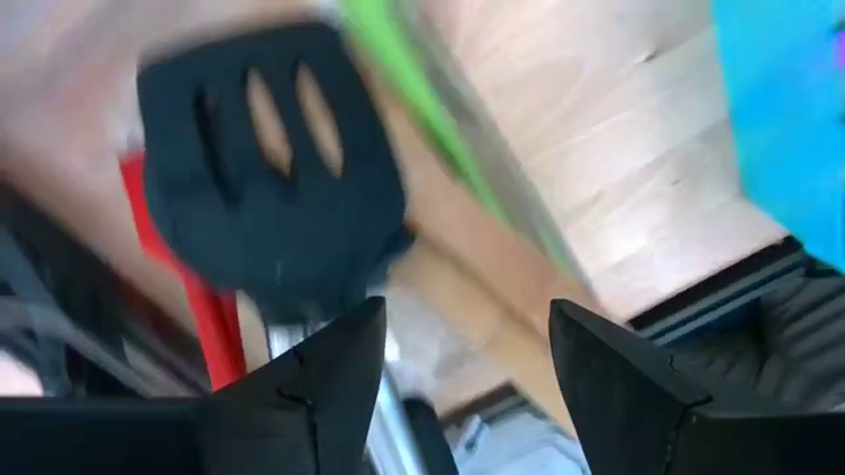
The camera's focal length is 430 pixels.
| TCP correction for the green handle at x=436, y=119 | left 0.006 m, then up 0.043 m |
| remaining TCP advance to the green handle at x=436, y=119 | 0.080 m |
